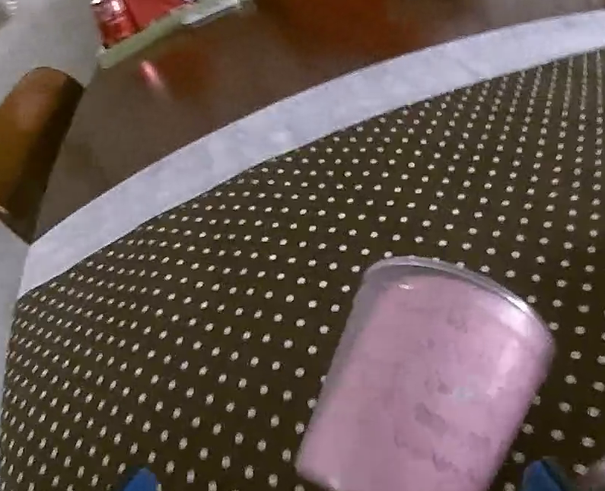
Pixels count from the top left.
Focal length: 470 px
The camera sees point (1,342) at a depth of 116.6cm.
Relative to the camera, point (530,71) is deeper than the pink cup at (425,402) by 20.3cm.
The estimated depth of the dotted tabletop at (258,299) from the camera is 23.2cm.
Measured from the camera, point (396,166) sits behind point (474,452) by 16.5cm.
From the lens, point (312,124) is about 33.9cm away.
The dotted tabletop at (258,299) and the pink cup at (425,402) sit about 13.1cm from each other.
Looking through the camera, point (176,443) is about 18.9cm away.
